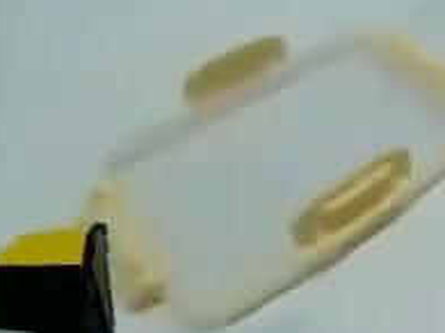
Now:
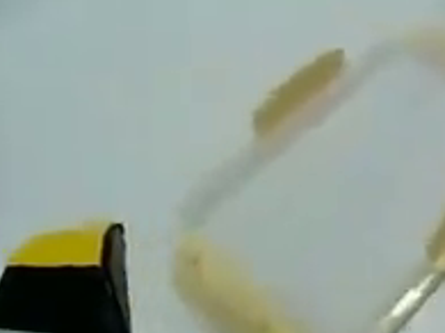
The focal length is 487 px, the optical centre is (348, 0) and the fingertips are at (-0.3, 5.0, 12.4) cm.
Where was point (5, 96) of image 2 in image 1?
[7, 43]
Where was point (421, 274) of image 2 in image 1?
[300, 258]
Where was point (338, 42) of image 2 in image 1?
[290, 31]
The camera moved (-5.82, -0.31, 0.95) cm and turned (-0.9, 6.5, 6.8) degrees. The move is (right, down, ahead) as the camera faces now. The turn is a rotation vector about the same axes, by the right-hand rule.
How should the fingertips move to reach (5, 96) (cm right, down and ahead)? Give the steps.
Same point in image 1: (7, 43)
Lens distortion: too large to triangulate
Depth by eye ~ 26.1 cm
Right of the camera ~ -22.9 cm
Down from the camera ~ 6.4 cm
From the fingertips = (right, down, depth) - fingertips = (-22.9, 6.4, 26.1) - (-0.3, 5.0, 12.4) = (-22.6, 1.4, 13.7) cm
Between the fingers? no
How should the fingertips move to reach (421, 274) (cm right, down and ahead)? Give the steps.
Same point in image 1: (300, 258)
Lens distortion: too large to triangulate
Depth by eye ~ 17.6 cm
Right of the camera ~ 3.0 cm
Down from the camera ~ 11.3 cm
From the fingertips = (right, down, depth) - fingertips = (3.0, 11.3, 17.6) - (-0.3, 5.0, 12.4) = (3.3, 6.3, 5.2) cm
Between the fingers? no
